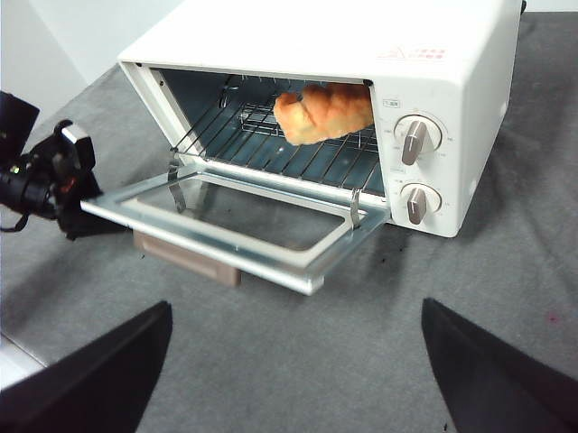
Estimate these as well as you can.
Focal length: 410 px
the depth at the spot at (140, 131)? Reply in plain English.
The camera sees the spot at (140, 131) at a depth of 713mm.
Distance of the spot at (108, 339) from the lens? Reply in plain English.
From where the picture was taken, the spot at (108, 339) is about 96mm away.
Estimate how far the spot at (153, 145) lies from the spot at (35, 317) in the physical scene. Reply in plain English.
A string stretched from the spot at (35, 317) to the spot at (153, 145) would measure 309mm.
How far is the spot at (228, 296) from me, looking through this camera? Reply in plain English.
In this image, the depth of the spot at (228, 296) is roughly 448mm.
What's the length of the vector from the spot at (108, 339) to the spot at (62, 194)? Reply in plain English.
Taking depth into account, the spot at (108, 339) and the spot at (62, 194) are 412mm apart.
